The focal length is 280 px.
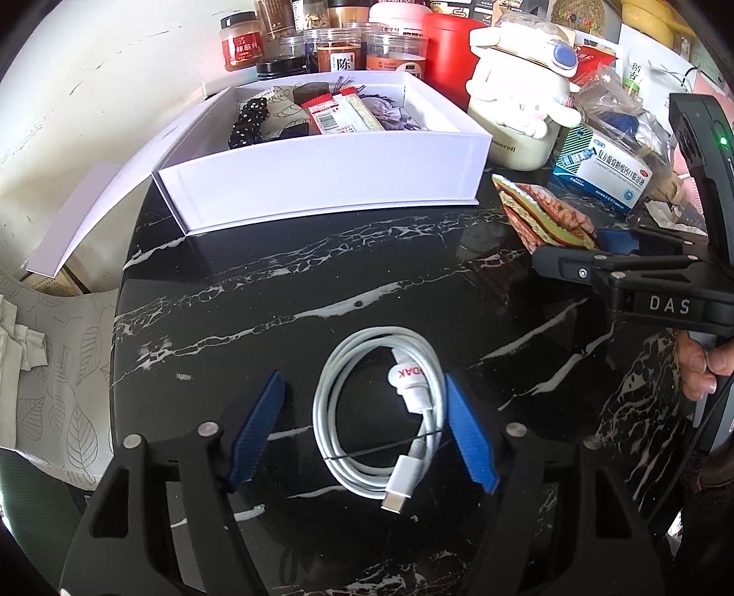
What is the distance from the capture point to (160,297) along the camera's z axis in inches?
5.98

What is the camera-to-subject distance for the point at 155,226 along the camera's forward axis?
193 millimetres

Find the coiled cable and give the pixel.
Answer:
(380, 412)

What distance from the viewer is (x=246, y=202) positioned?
6.80 inches

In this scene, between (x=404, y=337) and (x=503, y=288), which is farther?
(x=503, y=288)

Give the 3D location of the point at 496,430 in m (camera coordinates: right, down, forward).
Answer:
(0.041, 0.041, 0.072)

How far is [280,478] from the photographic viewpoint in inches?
3.93

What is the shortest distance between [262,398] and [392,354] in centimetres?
6.7

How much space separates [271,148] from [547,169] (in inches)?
11.66

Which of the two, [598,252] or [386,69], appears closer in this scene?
[598,252]

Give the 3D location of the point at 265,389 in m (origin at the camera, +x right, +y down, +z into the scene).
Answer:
(-0.035, 0.034, 0.093)

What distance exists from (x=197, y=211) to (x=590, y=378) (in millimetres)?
279

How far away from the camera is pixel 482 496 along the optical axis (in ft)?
0.306

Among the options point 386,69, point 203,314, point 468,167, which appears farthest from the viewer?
point 386,69

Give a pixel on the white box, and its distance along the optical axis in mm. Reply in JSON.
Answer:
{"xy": [320, 179], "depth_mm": 168}

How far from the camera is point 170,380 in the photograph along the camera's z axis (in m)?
0.122

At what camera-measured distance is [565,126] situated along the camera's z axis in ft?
0.516

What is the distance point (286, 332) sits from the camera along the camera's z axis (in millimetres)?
140

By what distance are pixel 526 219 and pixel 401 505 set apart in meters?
0.156
